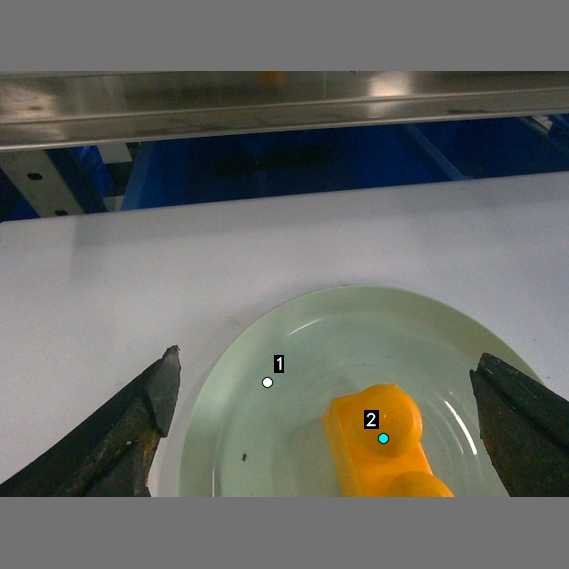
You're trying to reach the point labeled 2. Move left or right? Right.
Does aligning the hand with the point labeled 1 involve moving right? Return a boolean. False
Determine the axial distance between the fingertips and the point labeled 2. 0.9 centimeters.
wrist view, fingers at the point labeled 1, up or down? Down.
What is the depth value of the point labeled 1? 19.2 centimeters.
